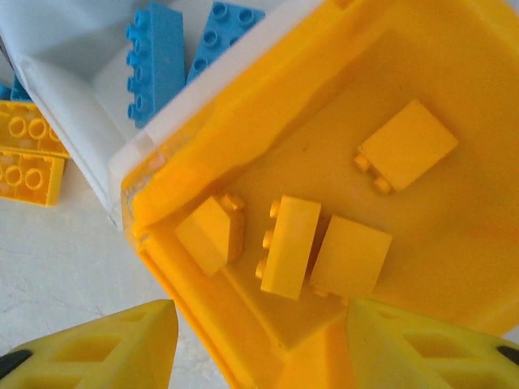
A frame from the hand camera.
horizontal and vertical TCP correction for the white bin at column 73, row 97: left: 0.111 m / up: 0.042 m
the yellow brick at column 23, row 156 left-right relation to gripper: left
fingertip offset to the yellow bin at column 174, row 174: left: 0.035 m / up: 0.022 m / forward: 0.055 m
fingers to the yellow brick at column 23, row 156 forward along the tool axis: 0.127 m
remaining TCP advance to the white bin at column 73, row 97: 0.126 m
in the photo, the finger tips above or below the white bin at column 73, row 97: below
